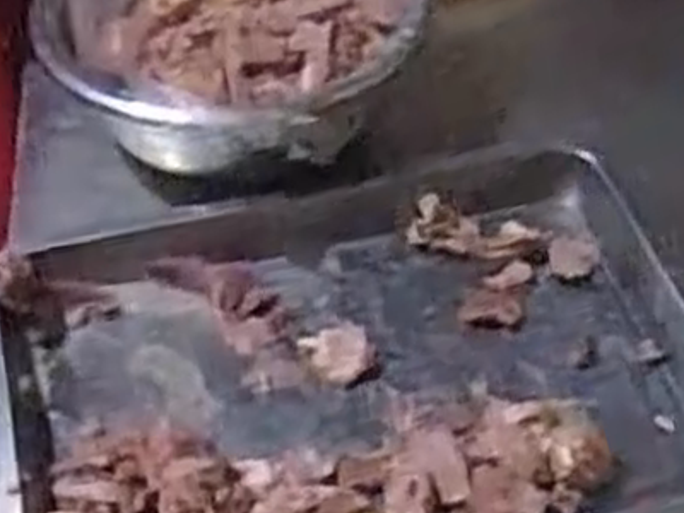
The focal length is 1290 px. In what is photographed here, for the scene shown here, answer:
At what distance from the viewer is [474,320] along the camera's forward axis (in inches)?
29.91

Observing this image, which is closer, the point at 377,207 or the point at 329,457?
the point at 329,457

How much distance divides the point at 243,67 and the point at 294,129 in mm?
110

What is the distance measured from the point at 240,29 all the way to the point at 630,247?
0.944 feet

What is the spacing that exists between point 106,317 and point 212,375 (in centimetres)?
7.8

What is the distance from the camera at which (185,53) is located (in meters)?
0.863

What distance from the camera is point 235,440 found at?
71.4 cm

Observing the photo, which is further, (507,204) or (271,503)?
(507,204)

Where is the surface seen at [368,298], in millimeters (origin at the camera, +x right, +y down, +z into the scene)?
(16, 25, 773)

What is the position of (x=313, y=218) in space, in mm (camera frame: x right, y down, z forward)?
(-17, -23, 800)

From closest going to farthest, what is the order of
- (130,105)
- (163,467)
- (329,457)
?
(163,467) < (329,457) < (130,105)

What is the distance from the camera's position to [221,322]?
2.501 feet

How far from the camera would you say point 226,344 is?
754 millimetres

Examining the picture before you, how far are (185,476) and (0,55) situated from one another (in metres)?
0.588

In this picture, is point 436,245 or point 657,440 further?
point 436,245

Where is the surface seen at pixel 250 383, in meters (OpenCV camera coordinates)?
(-0.052, 0.073, 0.735)

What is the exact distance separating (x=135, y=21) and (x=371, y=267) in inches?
9.58

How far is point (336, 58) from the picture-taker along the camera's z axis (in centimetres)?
86.9

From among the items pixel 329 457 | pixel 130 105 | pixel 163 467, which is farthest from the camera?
pixel 130 105

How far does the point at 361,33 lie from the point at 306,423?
291 mm

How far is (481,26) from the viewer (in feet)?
3.287

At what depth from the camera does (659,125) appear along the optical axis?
951mm

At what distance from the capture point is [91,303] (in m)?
0.774
